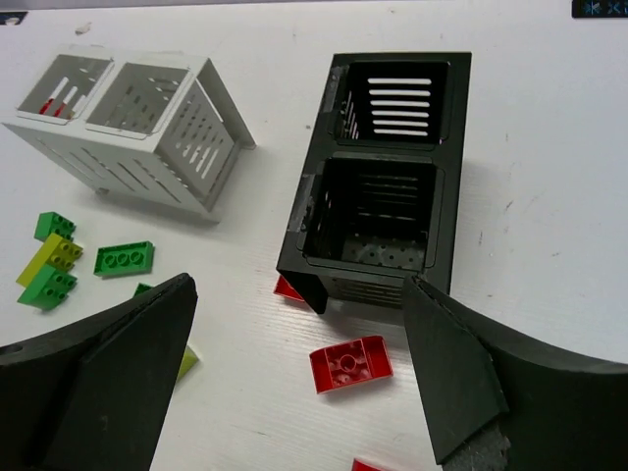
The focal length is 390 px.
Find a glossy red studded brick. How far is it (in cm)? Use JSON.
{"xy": [354, 362], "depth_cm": 30.2}
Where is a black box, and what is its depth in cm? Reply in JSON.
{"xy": [374, 215], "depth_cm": 33.9}
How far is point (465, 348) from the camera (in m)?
0.090
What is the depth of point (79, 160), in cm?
38.9
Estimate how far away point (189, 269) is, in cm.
41.0
